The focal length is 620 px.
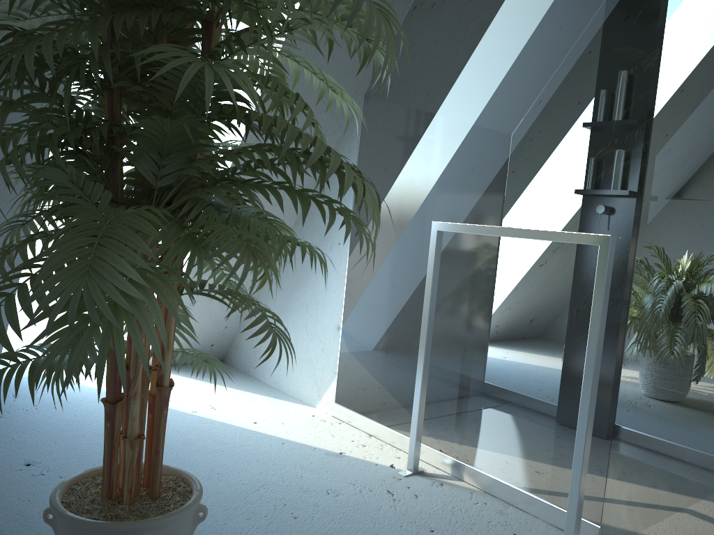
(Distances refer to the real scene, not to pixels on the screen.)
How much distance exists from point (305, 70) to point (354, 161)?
3.67 feet

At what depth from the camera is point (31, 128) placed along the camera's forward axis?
108 centimetres

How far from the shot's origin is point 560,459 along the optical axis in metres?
1.81

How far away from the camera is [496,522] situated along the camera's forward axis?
5.92 feet

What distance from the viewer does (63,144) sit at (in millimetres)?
1116

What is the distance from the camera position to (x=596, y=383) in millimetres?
1615

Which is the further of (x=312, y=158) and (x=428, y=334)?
(x=428, y=334)

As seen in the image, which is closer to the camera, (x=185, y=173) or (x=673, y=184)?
(x=185, y=173)

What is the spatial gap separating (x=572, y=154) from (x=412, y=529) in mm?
1163

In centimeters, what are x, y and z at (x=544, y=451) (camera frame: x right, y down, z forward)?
(56, 55, 185)

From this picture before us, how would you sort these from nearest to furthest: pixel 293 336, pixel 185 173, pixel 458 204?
pixel 185 173, pixel 458 204, pixel 293 336

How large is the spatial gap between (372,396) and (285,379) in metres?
0.63

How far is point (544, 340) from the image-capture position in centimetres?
186

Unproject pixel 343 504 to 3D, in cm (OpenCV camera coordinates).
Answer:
(-4, 70, 183)

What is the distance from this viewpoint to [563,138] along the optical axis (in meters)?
1.83

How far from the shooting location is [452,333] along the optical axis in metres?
2.14

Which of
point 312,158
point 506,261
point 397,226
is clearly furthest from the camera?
point 397,226

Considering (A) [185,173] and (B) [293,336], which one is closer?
(A) [185,173]

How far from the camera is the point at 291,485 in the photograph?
1927mm

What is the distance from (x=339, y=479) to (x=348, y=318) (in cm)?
75

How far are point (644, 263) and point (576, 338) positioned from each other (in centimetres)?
107

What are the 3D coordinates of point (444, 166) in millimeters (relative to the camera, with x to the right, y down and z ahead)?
(311, -360, 2197)

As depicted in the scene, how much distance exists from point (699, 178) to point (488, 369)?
1261mm
